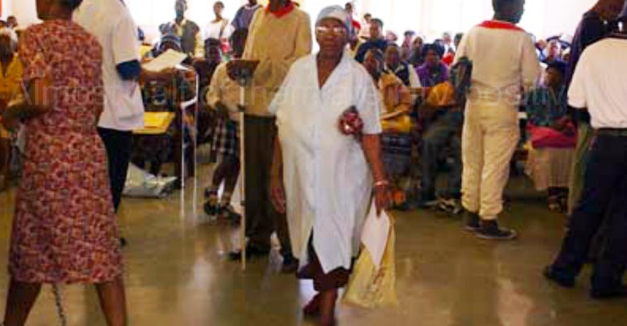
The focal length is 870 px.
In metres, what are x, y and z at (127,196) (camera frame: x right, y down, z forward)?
(-1.37, 0.25, 6.40)

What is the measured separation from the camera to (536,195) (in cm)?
694

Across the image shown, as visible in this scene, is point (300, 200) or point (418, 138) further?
point (418, 138)

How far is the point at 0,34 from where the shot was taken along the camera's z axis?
7.05 m

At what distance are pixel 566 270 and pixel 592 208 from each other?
0.39 meters

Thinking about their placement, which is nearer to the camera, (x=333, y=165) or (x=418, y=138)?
(x=333, y=165)

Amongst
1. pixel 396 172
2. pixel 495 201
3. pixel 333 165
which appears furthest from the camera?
pixel 396 172

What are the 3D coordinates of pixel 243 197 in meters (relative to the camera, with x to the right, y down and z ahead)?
(-0.38, 0.19, 4.68)

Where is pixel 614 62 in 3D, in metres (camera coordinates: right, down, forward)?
(1.41, -0.47, 4.11)

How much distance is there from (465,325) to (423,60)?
5.02 metres

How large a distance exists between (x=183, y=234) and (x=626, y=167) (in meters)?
2.61

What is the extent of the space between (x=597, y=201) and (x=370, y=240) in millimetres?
1451

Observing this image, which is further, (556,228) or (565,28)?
(565,28)

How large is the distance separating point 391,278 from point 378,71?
318cm

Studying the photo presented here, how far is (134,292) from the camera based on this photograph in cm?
416

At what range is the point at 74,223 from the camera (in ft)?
9.46

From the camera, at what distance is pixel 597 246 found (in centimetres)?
502

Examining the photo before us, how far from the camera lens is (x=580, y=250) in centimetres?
441

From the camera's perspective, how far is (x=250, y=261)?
15.6ft

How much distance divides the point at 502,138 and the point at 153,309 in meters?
2.46

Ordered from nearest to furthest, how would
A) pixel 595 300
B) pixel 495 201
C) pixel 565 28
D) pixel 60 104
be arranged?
pixel 60 104, pixel 595 300, pixel 495 201, pixel 565 28

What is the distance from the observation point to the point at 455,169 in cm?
643

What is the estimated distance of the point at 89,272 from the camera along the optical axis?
2.92m
